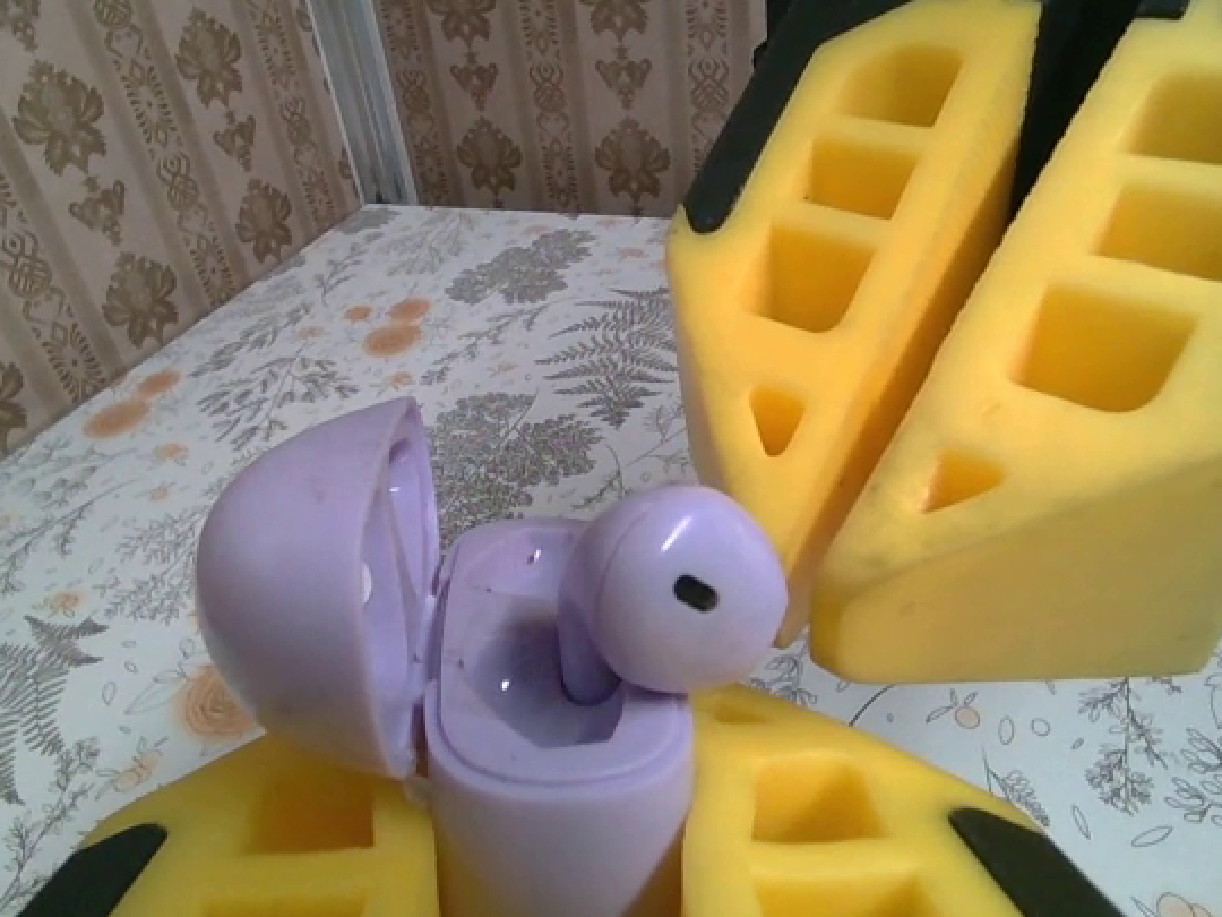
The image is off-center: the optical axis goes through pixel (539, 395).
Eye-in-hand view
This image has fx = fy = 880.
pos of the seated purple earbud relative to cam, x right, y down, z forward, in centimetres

(0.9, 1.3, 6.1)

